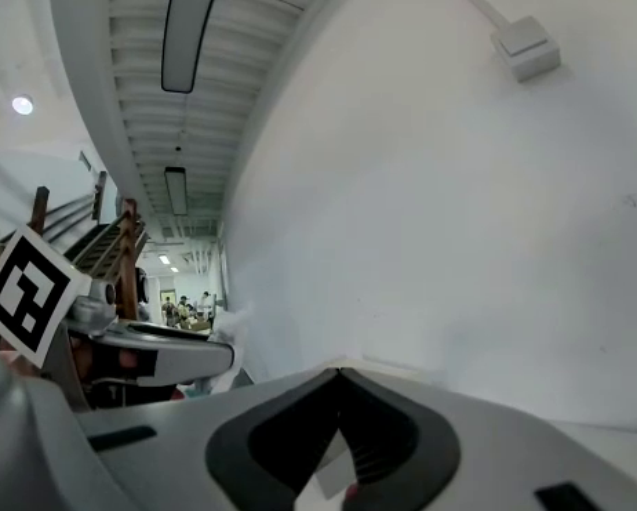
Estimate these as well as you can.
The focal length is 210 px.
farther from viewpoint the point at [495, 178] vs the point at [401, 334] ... The point at [401, 334]
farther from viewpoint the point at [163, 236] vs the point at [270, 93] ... The point at [163, 236]
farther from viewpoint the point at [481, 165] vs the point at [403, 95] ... The point at [403, 95]
